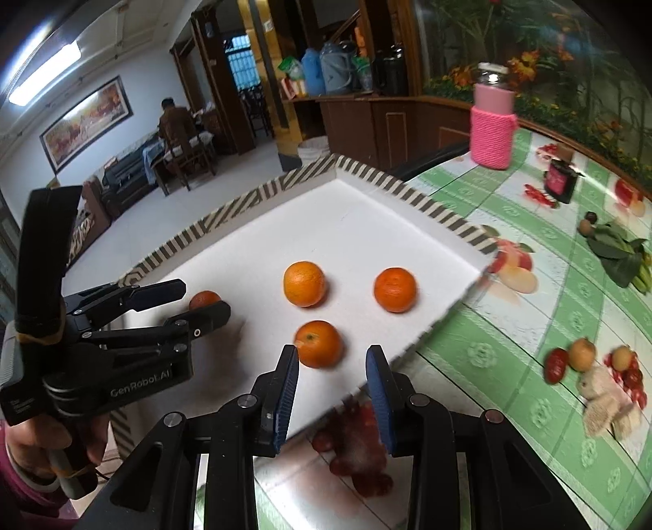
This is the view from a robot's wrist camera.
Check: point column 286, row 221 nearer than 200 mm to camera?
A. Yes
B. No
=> B
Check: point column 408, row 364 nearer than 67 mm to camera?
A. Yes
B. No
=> B
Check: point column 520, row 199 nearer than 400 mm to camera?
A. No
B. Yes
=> B
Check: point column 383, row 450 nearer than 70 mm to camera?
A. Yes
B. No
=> B
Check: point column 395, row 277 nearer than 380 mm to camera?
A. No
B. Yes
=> B
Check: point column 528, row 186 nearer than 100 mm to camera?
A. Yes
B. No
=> B
